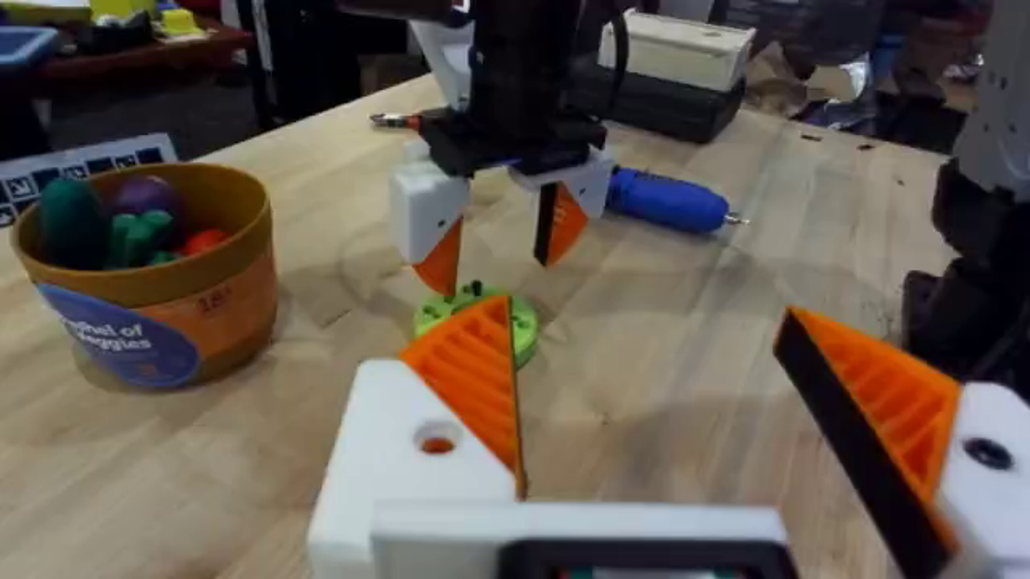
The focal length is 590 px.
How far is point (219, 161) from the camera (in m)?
0.65
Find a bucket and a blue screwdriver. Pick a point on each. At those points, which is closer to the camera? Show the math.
Bucket: pixel (169, 322), depth ≈ 33.8 cm
Blue screwdriver: pixel (673, 203), depth ≈ 56.4 cm
Compare the depths: 33.8 < 56.4
Answer: bucket
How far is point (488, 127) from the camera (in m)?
0.34
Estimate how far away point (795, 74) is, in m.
1.08
